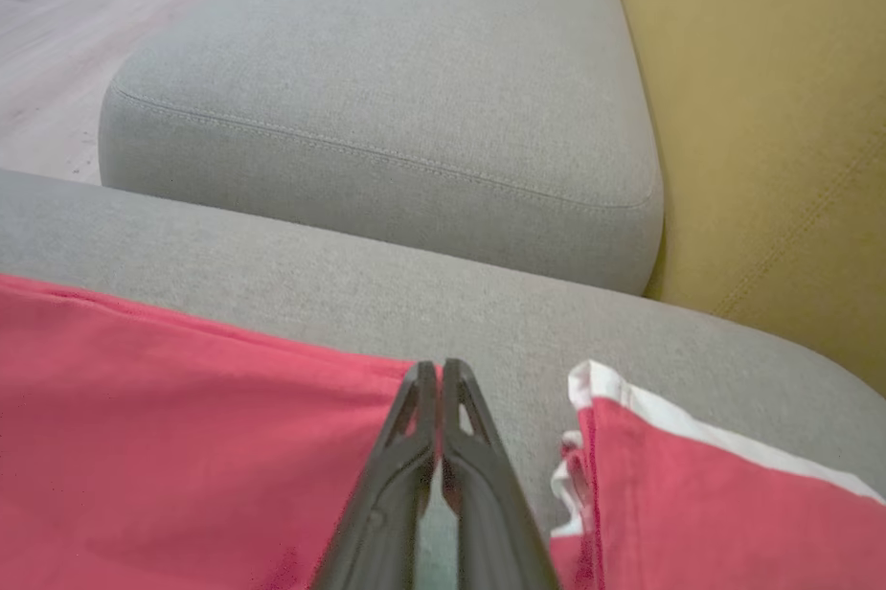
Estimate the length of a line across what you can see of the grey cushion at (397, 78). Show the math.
Physical size ≈ 52.8 cm
Edges: (162, 31), (650, 130)
Apparent size = √((650 - 162)² + (130 - 31)²) = 498 px
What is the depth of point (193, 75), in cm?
44.4
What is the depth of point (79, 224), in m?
0.277
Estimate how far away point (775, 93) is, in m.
0.376
